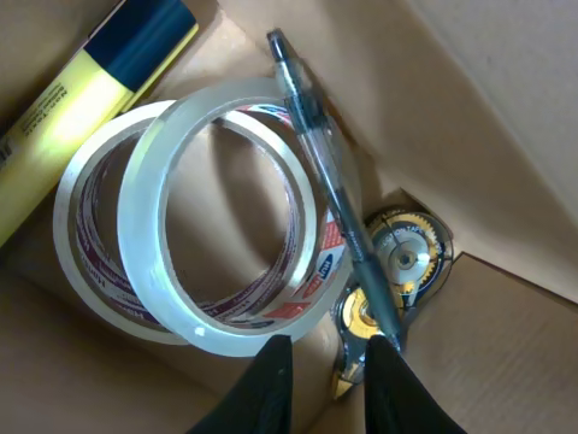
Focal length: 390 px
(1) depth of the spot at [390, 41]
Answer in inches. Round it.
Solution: 3
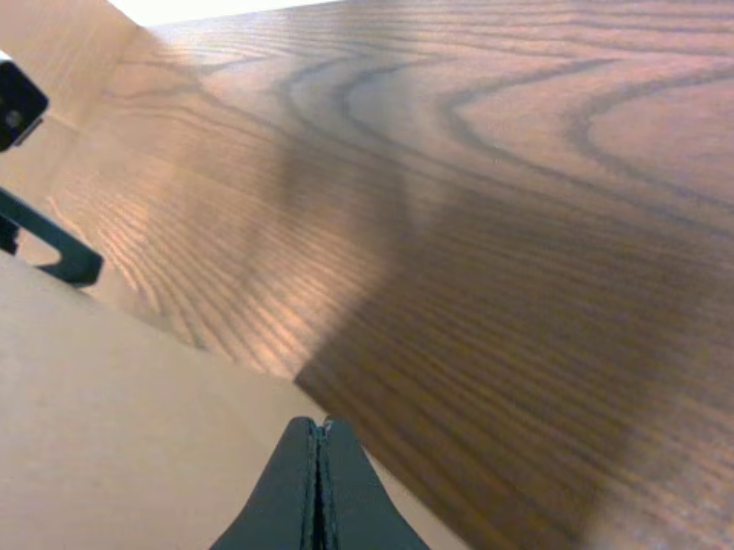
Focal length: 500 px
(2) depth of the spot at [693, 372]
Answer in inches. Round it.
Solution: 9
